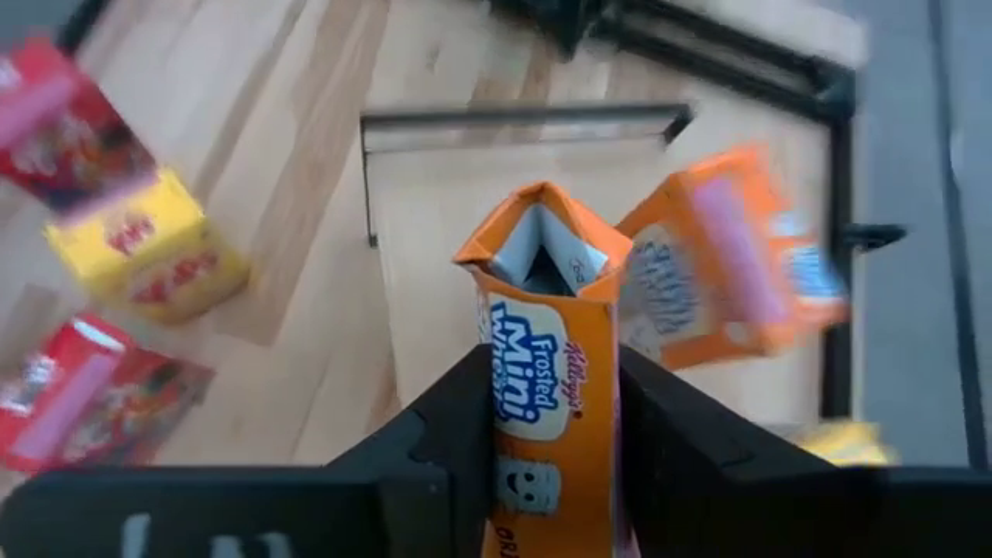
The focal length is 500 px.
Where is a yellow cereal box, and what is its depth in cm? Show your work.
Location: (143, 248)
Edges: (96, 295), (201, 210)
Apparent span = √((201 − 96)² + (295 − 210)²) = 135 px
Real span ≈ 7.4 cm
Distance = focal length × real span / apparent span = 500 × 7.4 / 135 = 27.4 cm
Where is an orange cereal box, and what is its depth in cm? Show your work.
Location: (735, 287)
Edges: (668, 178), (753, 356)
Apparent span = √((753 − 668)² + (356 − 178)²) = 197 px
Real span ≈ 7.2 cm
Distance = focal length × real span / apparent span = 500 × 7.2 / 197 = 18.3 cm
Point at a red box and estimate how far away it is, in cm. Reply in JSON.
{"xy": [73, 154], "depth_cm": 31.5}
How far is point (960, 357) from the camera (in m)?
1.594
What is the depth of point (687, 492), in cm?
7.1
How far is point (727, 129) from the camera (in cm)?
54.1
